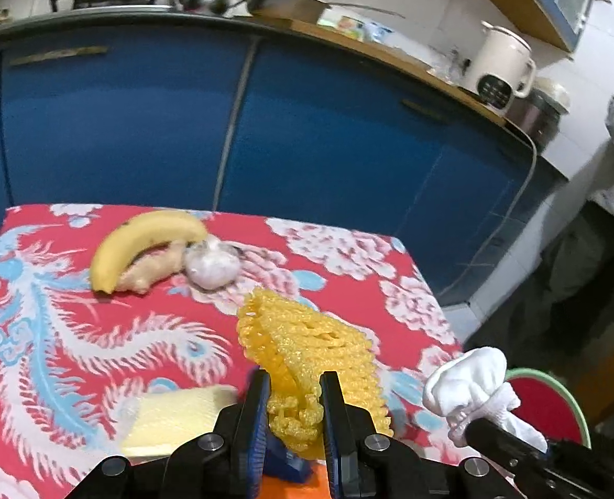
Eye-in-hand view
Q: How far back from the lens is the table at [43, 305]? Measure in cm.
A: Approximately 22.0 cm.
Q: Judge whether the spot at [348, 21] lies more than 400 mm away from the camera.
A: Yes.
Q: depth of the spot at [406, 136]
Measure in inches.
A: Depth: 24.6 in.
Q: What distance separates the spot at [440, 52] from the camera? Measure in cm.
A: 103.1 cm, roughly.
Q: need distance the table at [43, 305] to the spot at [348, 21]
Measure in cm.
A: Roughly 101.1 cm.
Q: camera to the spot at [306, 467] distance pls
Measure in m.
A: I'd say 0.161 m.
